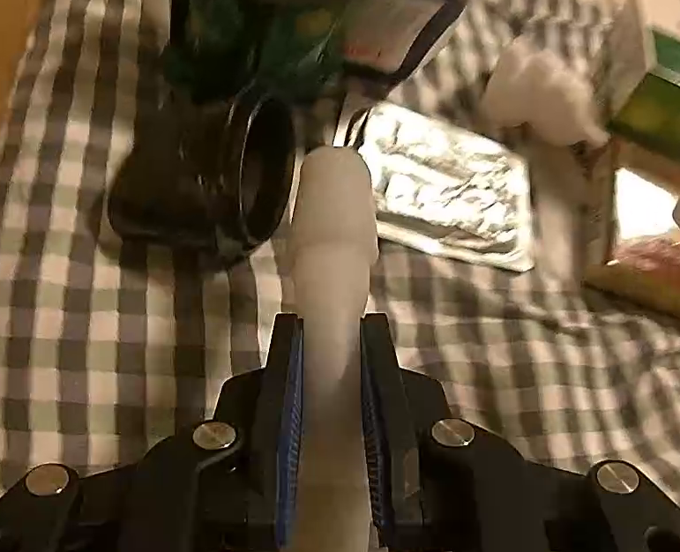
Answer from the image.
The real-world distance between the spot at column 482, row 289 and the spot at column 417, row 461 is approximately 0.135 m.
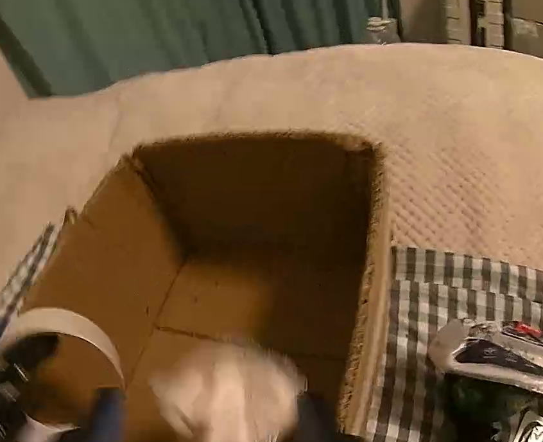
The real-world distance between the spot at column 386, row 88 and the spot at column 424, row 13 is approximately 1.704 m.
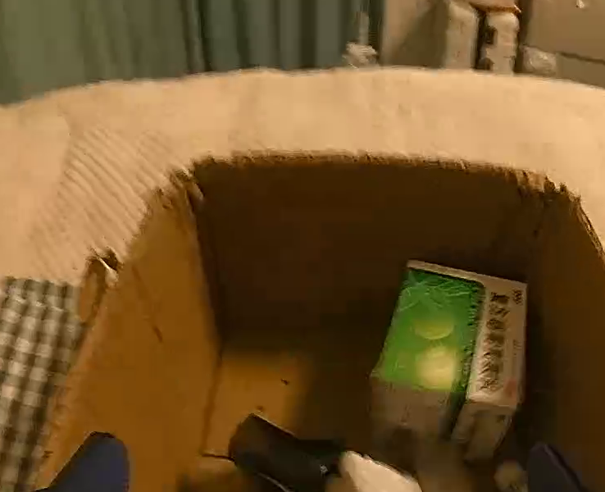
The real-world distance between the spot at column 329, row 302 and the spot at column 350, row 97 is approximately 0.288 m.
